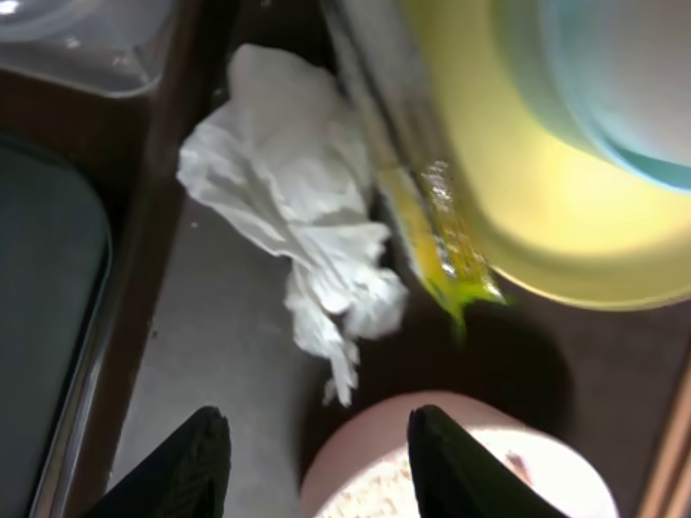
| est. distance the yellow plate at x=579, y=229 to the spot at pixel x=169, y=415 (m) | 0.17 |
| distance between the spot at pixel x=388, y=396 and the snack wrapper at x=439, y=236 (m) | 0.08 |
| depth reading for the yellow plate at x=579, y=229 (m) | 0.19 |
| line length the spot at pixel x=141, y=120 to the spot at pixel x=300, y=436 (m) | 0.13 |
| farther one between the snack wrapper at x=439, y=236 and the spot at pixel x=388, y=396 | spot at pixel x=388, y=396 |
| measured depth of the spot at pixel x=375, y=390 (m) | 0.19 |
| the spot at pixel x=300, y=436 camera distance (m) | 0.19 |
